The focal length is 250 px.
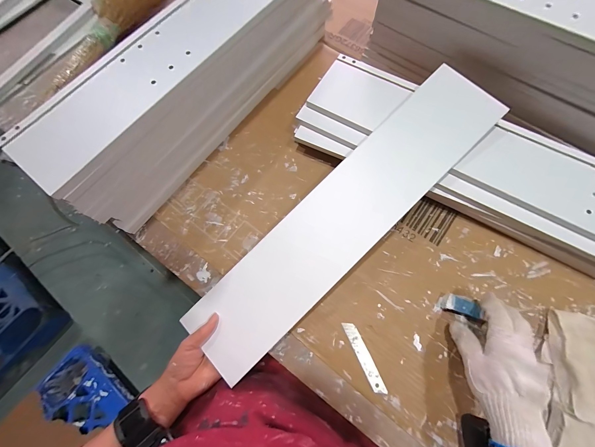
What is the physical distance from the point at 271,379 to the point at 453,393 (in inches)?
10.04

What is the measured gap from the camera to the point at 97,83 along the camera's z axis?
0.353 meters

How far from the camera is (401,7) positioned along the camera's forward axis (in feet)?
1.302

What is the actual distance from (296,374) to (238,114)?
17.47 inches

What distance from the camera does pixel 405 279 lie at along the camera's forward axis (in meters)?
0.387

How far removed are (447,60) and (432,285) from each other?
365 millimetres

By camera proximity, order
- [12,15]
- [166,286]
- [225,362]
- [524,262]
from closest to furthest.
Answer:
[225,362], [524,262], [12,15], [166,286]

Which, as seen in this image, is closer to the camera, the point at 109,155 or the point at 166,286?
the point at 109,155

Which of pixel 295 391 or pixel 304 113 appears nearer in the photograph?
pixel 295 391

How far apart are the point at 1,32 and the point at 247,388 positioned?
93.5cm

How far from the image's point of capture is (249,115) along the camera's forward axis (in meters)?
0.487

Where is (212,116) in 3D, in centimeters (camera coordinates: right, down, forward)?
(-14.2, -17.9, 41.8)

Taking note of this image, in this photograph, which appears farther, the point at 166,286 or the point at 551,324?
the point at 166,286

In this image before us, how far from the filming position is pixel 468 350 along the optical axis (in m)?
0.311

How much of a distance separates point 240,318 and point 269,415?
123mm

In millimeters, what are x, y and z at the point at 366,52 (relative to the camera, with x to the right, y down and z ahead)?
(136, -335, 489)

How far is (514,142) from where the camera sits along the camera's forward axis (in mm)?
379

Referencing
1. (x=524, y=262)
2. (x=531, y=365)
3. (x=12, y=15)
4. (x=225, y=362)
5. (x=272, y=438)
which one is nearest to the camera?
(x=272, y=438)

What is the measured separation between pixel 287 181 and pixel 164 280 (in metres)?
1.027

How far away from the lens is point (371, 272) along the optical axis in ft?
1.279

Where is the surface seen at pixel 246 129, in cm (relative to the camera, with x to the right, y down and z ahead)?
(-9.7, -17.9, 47.9)

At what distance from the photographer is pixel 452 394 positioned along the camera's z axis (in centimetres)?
33.7

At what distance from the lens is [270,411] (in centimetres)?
30.8
